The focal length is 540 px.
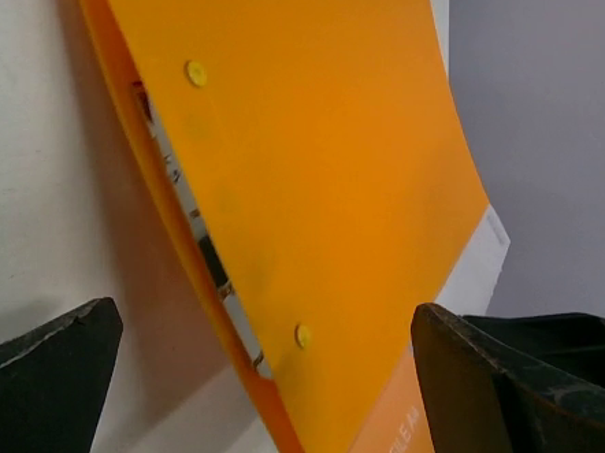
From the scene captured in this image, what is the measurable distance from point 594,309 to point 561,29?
0.993 feet

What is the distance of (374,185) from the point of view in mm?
241

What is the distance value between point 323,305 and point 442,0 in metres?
0.399

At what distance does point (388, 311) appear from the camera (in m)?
0.223

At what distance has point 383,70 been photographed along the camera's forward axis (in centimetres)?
27.6

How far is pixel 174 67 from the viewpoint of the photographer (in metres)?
0.149

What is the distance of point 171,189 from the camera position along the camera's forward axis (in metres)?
0.145

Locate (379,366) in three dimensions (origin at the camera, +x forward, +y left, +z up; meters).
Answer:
(0.206, -0.030, -0.054)

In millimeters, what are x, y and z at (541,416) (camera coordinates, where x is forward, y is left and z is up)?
(75, -34, -27)

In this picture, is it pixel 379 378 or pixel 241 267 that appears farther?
pixel 379 378

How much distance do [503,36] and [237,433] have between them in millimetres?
464

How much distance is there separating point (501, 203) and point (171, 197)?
0.524m

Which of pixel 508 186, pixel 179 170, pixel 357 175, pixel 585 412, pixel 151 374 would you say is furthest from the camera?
pixel 508 186

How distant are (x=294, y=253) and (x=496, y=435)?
99mm

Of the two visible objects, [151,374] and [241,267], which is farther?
[151,374]

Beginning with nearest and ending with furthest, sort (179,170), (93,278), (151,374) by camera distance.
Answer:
(179,170) < (93,278) < (151,374)

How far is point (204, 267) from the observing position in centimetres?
14.9

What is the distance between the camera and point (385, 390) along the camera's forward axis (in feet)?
0.664

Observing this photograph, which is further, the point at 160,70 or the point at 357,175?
the point at 357,175

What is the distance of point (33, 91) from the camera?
14.2 cm

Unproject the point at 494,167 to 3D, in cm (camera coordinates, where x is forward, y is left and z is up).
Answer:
(59.1, -20.8, 6.3)

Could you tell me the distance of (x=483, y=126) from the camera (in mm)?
579

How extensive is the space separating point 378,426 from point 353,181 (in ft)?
0.319
